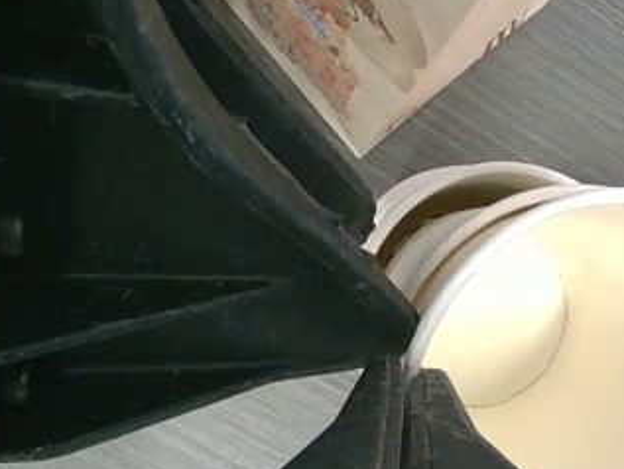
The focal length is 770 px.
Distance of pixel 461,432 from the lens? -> Roughly 10.0 centimetres.
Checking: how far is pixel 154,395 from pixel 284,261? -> About 3.2 centimetres apart.
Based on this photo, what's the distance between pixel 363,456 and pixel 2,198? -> 5.6 centimetres
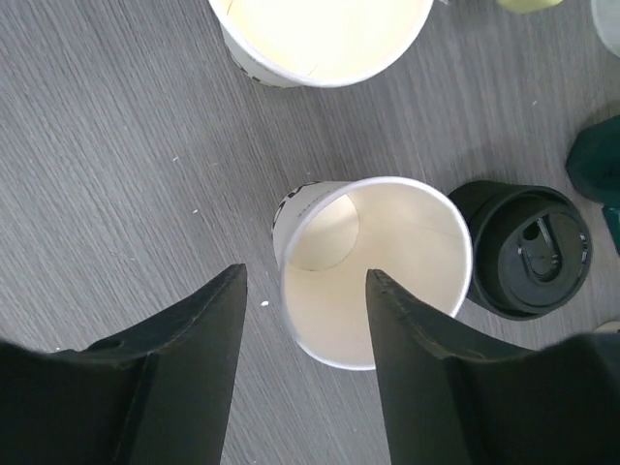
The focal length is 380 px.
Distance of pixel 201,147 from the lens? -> Roughly 23.6 centimetres.
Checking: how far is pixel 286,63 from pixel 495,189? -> About 15.9 centimetres apart.
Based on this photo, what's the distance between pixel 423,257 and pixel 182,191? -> 15.1 centimetres
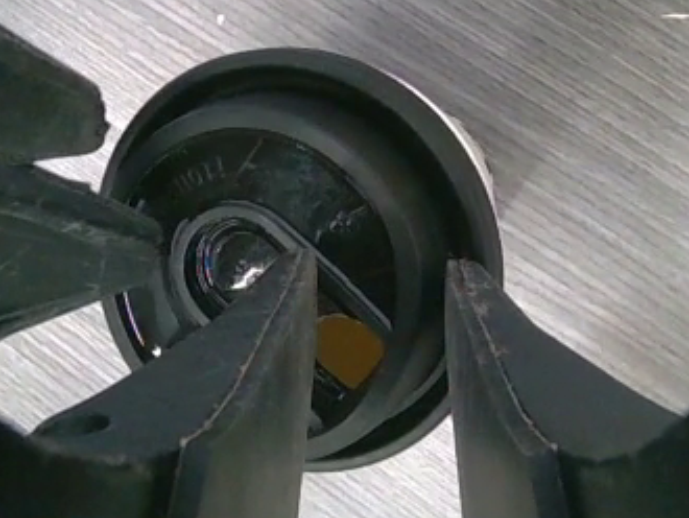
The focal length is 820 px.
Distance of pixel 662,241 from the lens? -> Roughly 25.4 centimetres.
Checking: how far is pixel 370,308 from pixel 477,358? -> About 5.5 centimetres apart.
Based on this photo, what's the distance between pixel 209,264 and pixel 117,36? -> 16.2 centimetres
